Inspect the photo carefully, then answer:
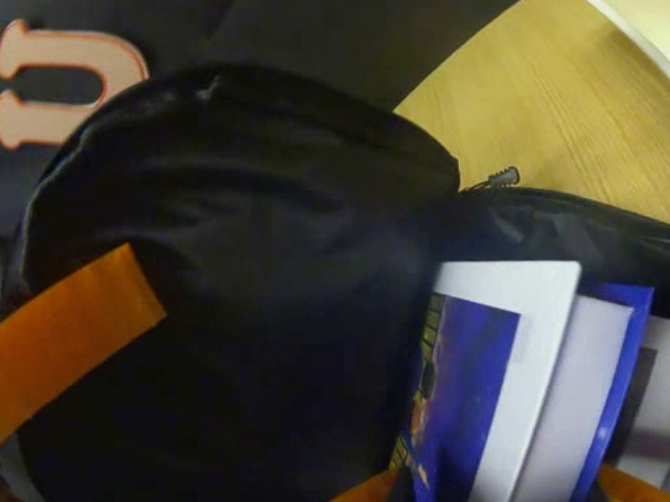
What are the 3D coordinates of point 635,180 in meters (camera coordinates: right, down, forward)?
(0.187, -0.060, 0.218)

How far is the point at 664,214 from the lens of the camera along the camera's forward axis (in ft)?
0.630

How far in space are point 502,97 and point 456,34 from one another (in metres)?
0.165

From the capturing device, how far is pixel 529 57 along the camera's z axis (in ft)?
1.191

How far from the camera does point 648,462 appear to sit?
12.8 cm

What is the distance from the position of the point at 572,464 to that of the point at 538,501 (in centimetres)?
1.5

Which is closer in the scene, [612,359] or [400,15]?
[612,359]

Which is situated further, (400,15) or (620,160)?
(400,15)

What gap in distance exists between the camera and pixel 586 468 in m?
0.082

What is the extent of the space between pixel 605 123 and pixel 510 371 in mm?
259

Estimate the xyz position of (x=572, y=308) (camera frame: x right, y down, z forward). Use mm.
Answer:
(53, 14, 82)

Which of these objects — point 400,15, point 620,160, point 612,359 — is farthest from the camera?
point 400,15

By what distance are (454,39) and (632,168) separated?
0.358 meters

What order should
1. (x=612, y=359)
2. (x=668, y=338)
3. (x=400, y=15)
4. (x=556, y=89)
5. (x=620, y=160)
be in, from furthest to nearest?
(x=400, y=15) → (x=556, y=89) → (x=620, y=160) → (x=668, y=338) → (x=612, y=359)

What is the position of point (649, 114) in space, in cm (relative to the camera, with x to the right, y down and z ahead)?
(20.4, -11.9, 21.8)

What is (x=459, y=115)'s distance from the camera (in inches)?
17.41

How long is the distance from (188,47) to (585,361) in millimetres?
574

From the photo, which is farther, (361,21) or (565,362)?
(361,21)

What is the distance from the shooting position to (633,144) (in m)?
0.226

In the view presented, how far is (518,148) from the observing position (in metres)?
0.337

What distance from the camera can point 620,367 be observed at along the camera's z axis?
0.082 metres

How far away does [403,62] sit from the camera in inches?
19.73

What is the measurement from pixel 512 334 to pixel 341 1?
481mm
